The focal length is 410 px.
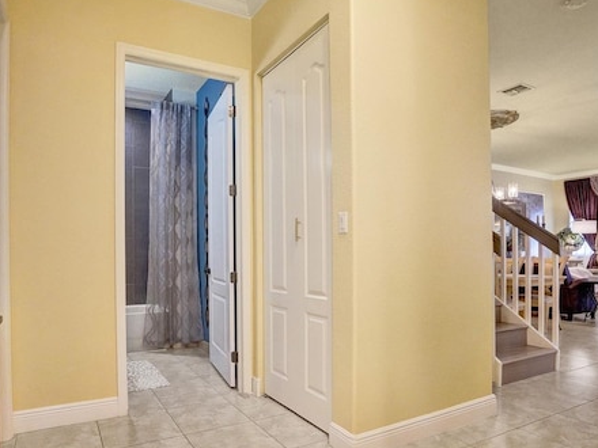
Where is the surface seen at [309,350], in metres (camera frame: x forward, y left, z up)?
(2.43, -0.05, -0.76)

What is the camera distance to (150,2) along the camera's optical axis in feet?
8.90

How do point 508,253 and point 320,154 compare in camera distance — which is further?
point 508,253

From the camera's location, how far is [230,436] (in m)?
2.20

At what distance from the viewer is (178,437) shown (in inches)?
84.9

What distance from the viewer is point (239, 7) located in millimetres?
3046

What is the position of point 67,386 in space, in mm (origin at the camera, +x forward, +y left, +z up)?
(2277, 1395, -978)

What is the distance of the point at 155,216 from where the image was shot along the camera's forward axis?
4310mm

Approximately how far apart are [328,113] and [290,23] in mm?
712

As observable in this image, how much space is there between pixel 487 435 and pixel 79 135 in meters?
2.95

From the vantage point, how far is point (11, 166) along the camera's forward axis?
2193 mm

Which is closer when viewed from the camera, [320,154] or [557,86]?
[320,154]

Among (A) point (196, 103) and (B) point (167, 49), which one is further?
(A) point (196, 103)

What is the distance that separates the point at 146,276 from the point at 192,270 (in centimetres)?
63

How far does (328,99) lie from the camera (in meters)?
2.39

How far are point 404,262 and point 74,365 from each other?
2.03 metres

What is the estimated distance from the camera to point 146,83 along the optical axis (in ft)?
13.9

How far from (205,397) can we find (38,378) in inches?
43.2

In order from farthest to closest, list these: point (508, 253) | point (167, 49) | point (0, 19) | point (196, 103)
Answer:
point (508, 253) > point (196, 103) > point (167, 49) > point (0, 19)

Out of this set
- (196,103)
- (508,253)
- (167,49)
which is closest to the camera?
(167,49)

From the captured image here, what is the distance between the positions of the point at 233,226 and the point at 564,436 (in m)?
2.35

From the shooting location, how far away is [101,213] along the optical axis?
2.45 metres

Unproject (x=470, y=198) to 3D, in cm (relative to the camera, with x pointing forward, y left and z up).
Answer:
(265, -104, 15)
